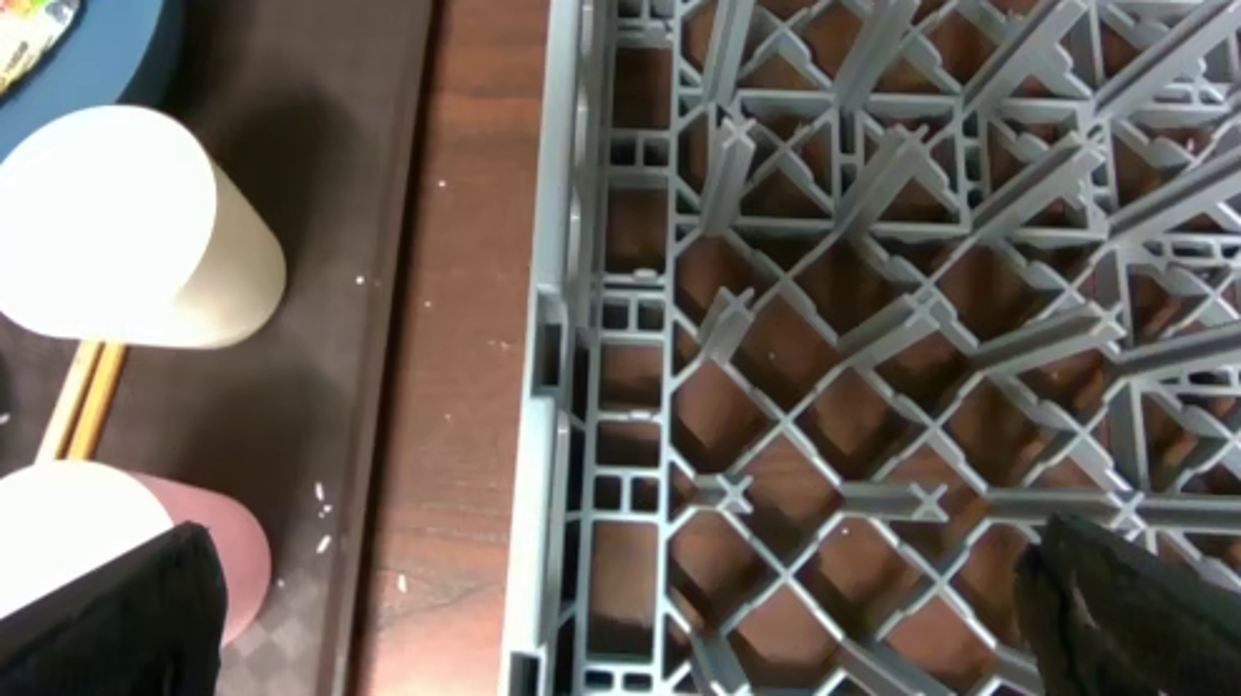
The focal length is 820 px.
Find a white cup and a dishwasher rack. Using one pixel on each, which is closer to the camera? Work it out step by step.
White cup: pixel (124, 244), depth: about 24.9 cm
Dishwasher rack: pixel (978, 272), depth: about 32.4 cm
Depths: 24.9 < 32.4
Closer to the camera: white cup
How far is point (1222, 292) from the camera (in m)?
0.311
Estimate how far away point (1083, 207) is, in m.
0.319
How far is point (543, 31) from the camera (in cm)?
36.0
